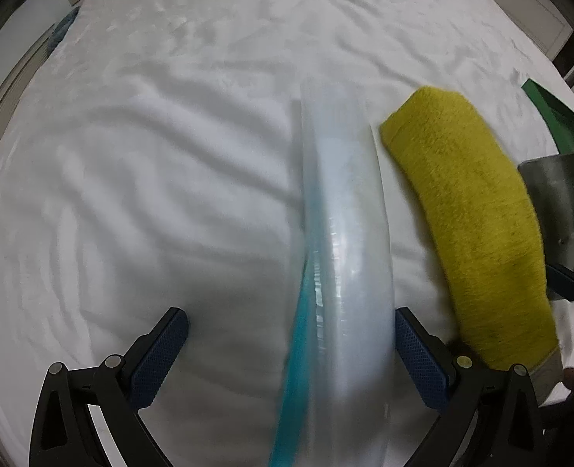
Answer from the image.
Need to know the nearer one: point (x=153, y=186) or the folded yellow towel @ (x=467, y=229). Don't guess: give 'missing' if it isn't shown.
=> the folded yellow towel @ (x=467, y=229)
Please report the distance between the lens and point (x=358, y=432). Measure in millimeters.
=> 82 millimetres
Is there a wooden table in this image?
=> no
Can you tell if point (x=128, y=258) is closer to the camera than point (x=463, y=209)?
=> no
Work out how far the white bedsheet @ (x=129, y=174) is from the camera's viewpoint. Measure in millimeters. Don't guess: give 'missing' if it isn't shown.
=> 120 millimetres
